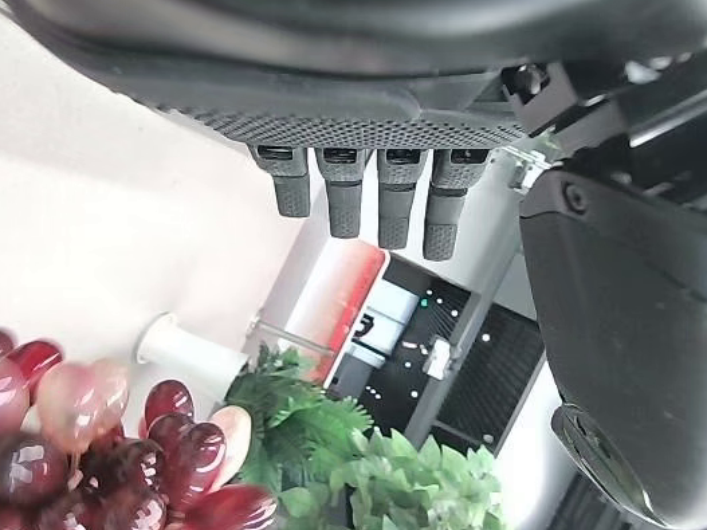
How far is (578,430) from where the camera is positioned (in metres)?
0.086

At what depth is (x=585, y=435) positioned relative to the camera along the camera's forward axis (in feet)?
0.275

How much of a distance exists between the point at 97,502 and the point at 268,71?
13.6cm

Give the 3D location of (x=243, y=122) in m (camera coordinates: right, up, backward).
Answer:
(-0.022, 0.028, -0.082)

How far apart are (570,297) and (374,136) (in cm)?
4.9

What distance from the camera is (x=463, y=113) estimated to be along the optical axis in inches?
2.77

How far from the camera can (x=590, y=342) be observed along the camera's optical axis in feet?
0.228

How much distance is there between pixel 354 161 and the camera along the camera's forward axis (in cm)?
13.9

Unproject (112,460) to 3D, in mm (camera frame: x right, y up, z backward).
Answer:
(-77, -62, -132)

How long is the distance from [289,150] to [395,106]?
77 millimetres

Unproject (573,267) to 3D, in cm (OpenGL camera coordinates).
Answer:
(3.6, 0.0, -6.7)

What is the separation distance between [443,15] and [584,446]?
8.9cm

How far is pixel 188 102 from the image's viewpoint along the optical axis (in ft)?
0.201

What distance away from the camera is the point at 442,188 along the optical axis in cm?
14.9

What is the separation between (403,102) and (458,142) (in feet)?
0.108

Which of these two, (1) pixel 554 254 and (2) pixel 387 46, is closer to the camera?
(2) pixel 387 46

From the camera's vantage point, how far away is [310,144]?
0.331ft

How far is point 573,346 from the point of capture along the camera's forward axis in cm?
7.5

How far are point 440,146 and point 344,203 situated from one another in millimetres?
83

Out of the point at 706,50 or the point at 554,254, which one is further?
the point at 554,254

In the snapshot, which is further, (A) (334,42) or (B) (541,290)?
(B) (541,290)
